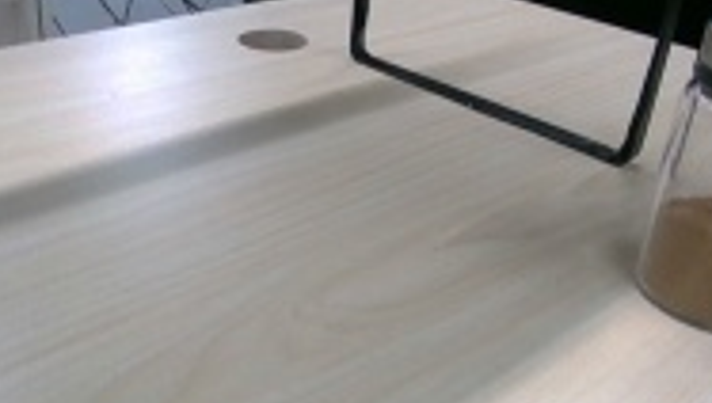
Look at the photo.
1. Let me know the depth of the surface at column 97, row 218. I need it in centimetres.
I'd say 35.2 cm.
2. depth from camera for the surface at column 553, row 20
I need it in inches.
It's 26.5 in away.
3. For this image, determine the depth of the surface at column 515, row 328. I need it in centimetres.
The depth is 30.9 cm.
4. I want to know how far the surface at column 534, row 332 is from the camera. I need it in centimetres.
The camera is 30.7 cm from the surface at column 534, row 332.
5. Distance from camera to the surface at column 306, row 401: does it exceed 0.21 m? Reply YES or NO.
YES
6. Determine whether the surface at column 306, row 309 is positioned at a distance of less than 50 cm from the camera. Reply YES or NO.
YES
